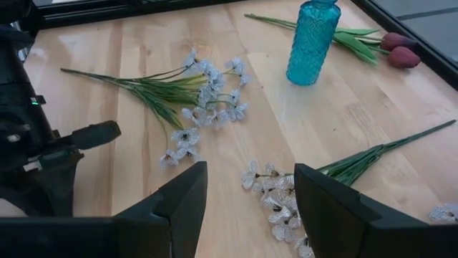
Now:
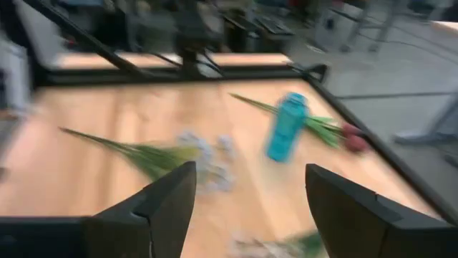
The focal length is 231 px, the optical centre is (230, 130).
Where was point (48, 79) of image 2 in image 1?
[42, 19]
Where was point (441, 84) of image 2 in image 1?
out of view
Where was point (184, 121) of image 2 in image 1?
[191, 49]
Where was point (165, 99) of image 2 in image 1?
[169, 28]
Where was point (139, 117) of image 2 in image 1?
[141, 50]
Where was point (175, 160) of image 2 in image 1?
[183, 92]
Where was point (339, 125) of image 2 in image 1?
[380, 36]
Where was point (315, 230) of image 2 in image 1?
[344, 158]
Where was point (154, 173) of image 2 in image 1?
[161, 107]
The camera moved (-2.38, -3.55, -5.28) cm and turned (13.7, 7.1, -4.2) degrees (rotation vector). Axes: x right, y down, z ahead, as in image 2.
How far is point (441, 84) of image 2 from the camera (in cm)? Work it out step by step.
Same point in image 1: out of view, so can't triangulate
Depth ≈ 292.7 cm
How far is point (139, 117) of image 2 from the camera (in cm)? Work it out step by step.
Same point in image 1: (141, 50)
Lens distortion: small
Corrected for the turn = (141, 50) rotated by (-13.7, -7.1, 4.2) degrees = (117, 98)
Shift in x = 117 - 139 = -22 px
Pixels from centre = 117 - 230 = -113 px
Depth = (focal length × move right - pixels from centre × move ahead) / shift = (231 × (-2.38) - (-113) × (-5.28)) / (-22) = (-549.78 - 596.64) / (-22) = -1146.42 / (-22) = 52.1 cm
